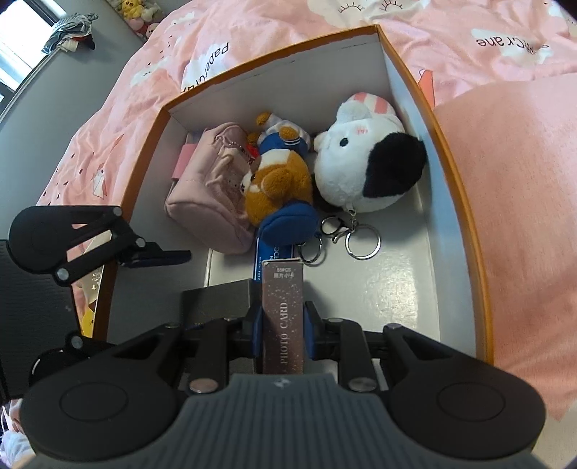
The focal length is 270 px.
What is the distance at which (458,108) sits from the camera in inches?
6.42

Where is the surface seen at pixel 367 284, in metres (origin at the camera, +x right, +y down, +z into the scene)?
(0.064, 0.032, 0.199)

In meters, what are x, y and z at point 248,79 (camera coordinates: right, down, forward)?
(-0.031, -0.142, 0.203)

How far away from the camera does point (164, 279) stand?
0.694ft

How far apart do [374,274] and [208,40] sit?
1.556ft

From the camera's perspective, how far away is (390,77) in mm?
180

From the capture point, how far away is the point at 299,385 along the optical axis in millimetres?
53

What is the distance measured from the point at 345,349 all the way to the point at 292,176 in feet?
0.467

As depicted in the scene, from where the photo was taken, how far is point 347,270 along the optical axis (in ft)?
0.687

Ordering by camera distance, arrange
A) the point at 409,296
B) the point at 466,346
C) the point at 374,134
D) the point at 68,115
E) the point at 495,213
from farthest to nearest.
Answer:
the point at 68,115 > the point at 409,296 > the point at 374,134 > the point at 495,213 > the point at 466,346

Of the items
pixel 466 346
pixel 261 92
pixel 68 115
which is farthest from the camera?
pixel 68 115

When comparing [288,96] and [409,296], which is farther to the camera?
[288,96]

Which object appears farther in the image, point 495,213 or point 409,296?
point 409,296

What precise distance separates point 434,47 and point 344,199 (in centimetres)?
26.9

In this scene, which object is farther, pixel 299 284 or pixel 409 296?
pixel 409 296

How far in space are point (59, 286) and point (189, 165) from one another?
0.456ft

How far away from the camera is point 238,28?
34.1cm

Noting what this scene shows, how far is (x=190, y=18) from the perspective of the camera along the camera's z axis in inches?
25.44

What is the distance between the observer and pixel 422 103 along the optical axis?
0.368ft

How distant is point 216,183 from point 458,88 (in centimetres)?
25.7

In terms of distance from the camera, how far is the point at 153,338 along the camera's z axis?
0.078 m

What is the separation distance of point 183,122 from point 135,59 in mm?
763

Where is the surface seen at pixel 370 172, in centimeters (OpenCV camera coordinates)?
(5.4, -4.4, 15.9)
